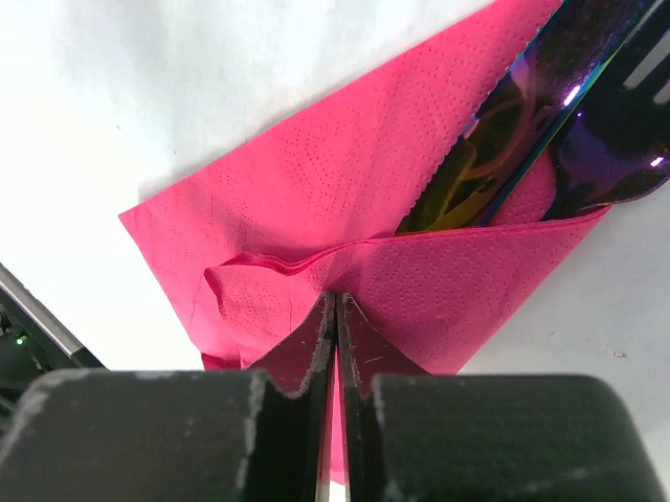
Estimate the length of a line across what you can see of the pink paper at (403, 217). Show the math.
Physical size ≈ 8.8 cm
Endpoints: (332, 94), (478, 347)
Size in pixels = sqrt((478 - 332)^2 + (347 - 94)^2) = 292 px
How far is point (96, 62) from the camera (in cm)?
17.7
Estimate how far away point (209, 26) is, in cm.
13.5
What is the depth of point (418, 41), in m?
0.102
